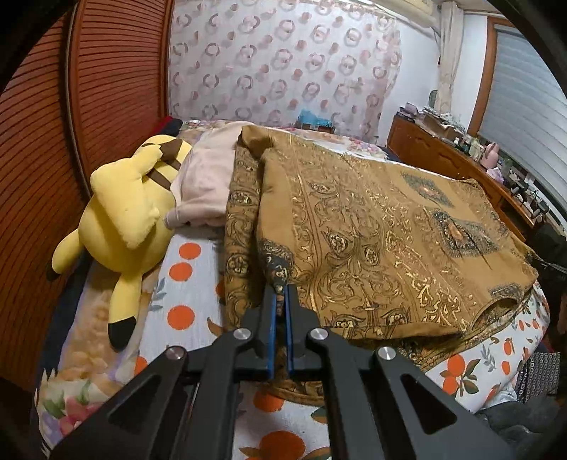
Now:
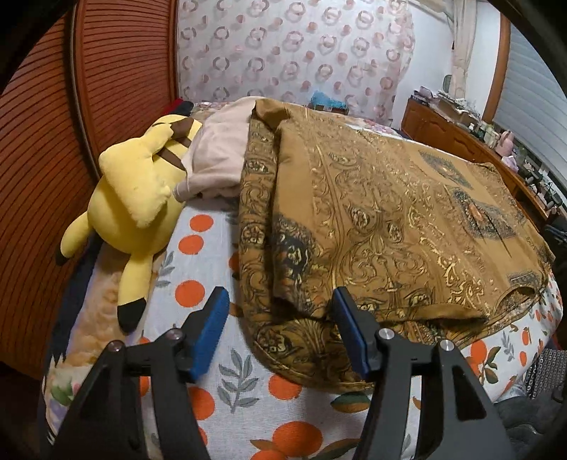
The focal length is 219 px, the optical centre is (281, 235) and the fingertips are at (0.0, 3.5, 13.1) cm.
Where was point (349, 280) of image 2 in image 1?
[328, 298]
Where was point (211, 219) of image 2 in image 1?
[198, 248]
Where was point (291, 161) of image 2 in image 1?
[274, 190]
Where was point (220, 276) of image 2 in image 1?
[208, 302]
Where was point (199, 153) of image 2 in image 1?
[187, 182]
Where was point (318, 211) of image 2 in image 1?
[299, 236]
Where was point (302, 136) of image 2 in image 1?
[285, 165]
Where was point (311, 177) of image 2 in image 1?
[292, 205]
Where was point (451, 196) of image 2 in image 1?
[430, 218]
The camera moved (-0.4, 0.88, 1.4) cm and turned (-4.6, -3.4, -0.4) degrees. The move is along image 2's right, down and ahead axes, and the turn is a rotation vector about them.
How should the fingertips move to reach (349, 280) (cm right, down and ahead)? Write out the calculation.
Match in image 1: (328, 298)
Lens distortion: too large to triangulate
Depth by eye ≈ 13.7 cm
Right of the camera ≈ 4.5 cm
Down from the camera ≈ 3.0 cm
From the fingertips = (right, down, depth) - fingertips = (4.5, 3.0, 13.7) - (0.0, 3.5, 13.1) = (4.5, -0.5, 0.6) cm
Would the fingertips close on that exact spot? maybe
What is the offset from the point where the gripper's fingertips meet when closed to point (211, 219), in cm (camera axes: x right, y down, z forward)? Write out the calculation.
Match in image 1: (198, 248)
Lens distortion: too large to triangulate
Depth by eye ≈ 17.6 cm
Right of the camera ≈ -5.9 cm
Down from the camera ≈ -1.3 cm
From the fingertips = (right, down, depth) - fingertips = (-5.9, -1.3, 17.6) - (0.0, 3.5, 13.1) = (-5.9, -4.8, 4.5) cm
Would the fingertips close on that exact spot? no
